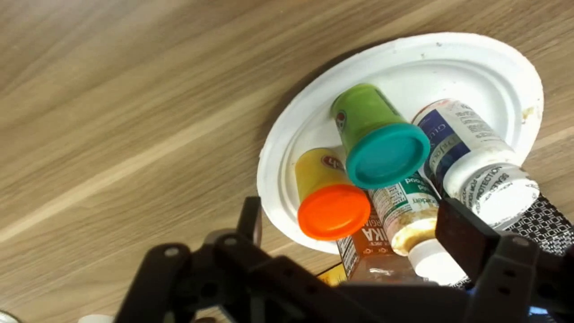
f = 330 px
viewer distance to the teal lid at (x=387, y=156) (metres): 0.197
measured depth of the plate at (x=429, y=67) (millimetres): 212
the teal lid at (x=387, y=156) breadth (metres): 0.049
